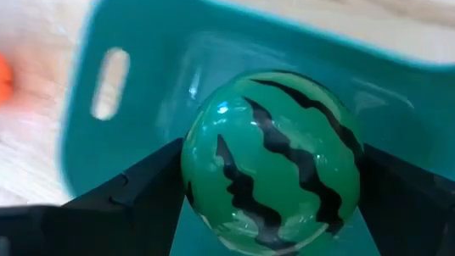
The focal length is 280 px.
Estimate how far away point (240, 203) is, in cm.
7.7
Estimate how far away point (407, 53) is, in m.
0.13
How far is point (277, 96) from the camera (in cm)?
8.1
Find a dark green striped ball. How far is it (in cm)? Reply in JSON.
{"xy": [270, 158], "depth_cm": 7.6}
